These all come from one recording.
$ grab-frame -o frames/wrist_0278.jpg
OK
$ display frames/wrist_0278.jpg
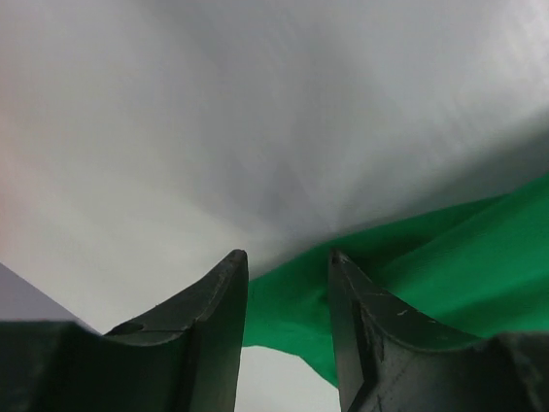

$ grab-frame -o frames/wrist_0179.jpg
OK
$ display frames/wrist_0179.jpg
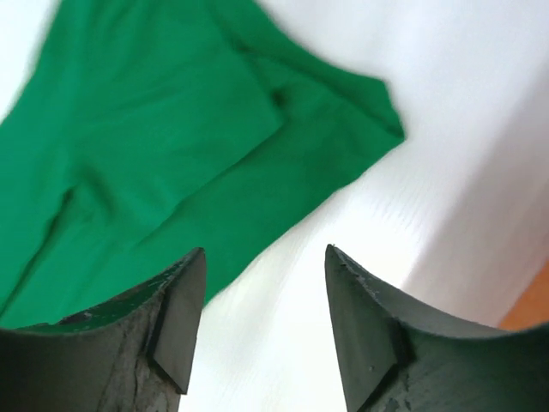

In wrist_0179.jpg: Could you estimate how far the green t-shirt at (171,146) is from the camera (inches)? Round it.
about 10 inches

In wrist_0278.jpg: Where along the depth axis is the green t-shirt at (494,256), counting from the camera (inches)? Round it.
about 5 inches

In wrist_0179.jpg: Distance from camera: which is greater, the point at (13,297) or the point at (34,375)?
the point at (13,297)

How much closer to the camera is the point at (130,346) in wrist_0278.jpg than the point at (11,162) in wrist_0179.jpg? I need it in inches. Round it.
10 inches

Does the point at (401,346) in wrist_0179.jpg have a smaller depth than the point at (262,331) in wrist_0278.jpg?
yes

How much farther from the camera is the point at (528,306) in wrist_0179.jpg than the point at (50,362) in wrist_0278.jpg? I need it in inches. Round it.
8 inches

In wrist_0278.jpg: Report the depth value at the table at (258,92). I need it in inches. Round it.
about 5 inches

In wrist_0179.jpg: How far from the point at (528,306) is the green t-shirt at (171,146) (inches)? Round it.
about 11 inches

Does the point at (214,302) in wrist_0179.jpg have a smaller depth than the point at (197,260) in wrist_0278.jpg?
no

